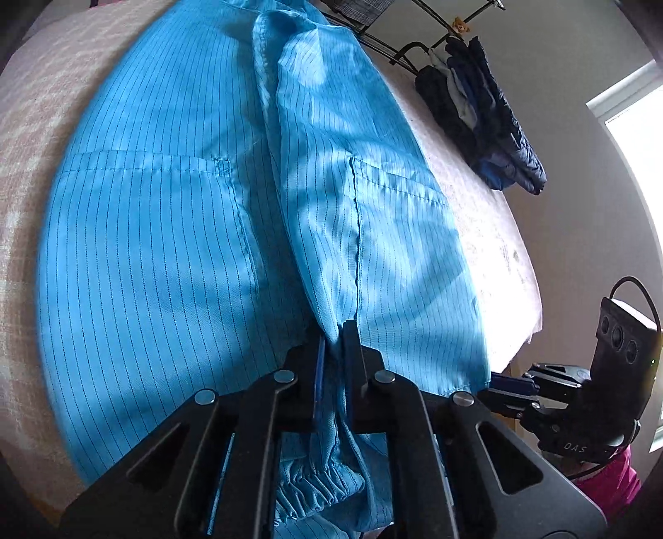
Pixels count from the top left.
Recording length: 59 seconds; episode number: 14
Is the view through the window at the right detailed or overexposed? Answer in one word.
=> Overexposed
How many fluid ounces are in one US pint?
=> 16 fluid ounces
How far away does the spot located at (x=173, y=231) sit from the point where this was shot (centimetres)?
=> 10.2
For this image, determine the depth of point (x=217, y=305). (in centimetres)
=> 10.6
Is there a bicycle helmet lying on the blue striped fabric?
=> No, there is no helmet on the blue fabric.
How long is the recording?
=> The recording is 59 seconds long.
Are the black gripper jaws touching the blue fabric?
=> Yes, they are.
